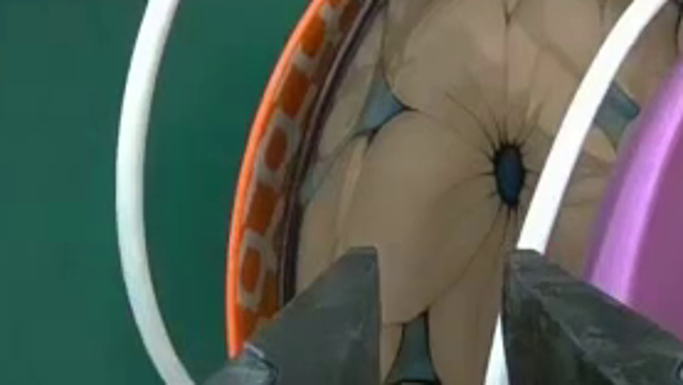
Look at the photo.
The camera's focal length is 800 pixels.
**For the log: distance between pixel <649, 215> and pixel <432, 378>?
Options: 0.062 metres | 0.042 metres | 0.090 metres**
0.090 metres

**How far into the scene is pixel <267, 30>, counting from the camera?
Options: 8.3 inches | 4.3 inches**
8.3 inches

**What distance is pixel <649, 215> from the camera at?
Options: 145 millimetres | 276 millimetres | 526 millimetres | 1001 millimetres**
145 millimetres

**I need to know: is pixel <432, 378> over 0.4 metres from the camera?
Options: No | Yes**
No

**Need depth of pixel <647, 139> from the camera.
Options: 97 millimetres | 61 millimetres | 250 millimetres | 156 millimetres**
156 millimetres

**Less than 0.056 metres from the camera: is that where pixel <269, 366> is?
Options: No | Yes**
No

